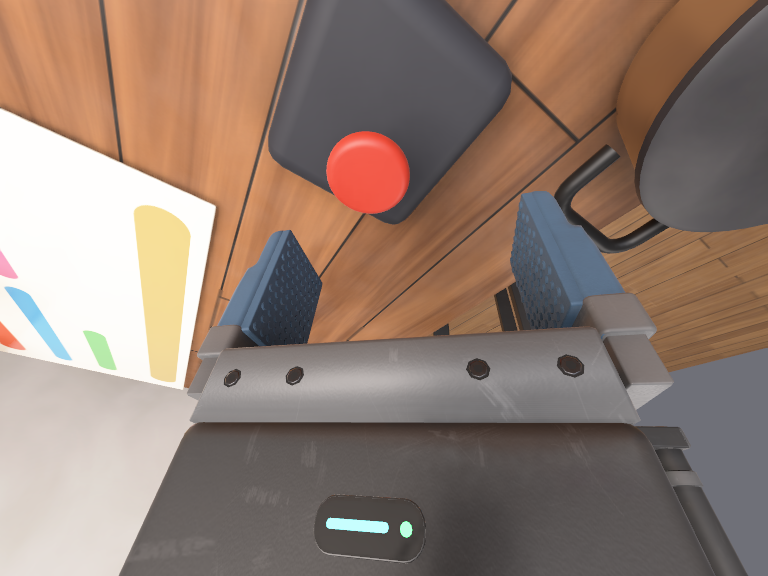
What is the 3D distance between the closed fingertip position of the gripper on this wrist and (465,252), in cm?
15.8

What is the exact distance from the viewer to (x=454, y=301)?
33.2cm

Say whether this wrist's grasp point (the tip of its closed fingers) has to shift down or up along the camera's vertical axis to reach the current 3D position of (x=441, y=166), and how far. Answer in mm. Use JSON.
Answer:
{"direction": "up", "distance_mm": 57}

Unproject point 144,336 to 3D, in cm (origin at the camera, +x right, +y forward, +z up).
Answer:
(-37.9, 44.6, -7.7)

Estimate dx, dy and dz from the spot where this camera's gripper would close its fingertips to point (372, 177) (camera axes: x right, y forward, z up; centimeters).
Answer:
(-1.4, -0.5, 3.0)

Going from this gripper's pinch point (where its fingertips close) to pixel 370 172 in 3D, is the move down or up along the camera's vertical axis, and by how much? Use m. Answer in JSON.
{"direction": "up", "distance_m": 0.031}

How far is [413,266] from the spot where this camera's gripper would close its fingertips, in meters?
0.162

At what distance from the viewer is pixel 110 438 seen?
1096mm

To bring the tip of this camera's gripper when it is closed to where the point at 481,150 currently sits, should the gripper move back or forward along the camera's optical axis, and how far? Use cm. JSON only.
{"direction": "forward", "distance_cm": 6.6}

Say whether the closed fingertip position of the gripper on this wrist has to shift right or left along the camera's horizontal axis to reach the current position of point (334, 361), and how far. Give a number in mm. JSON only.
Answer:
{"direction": "left", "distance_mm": 21}

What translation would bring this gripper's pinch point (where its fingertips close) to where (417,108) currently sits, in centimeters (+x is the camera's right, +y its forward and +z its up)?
(0.9, 2.2, 7.7)

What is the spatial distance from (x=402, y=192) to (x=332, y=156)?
0.113ft

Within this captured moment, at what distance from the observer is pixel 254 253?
28.9 centimetres

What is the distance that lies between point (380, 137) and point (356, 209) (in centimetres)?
3.5

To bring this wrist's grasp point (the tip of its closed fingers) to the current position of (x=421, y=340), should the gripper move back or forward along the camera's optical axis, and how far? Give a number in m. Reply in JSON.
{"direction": "back", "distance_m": 0.062}

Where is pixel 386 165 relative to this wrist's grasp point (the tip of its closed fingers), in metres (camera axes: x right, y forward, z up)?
(-0.008, -0.009, 0.033)

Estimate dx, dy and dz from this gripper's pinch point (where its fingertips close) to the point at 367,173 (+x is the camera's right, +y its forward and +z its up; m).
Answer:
(-0.016, -0.006, 0.031)

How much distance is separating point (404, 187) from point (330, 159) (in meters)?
0.034

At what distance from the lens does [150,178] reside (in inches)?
8.84

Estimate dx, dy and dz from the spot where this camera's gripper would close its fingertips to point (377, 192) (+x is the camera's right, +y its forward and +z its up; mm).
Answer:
(-12, 1, 25)
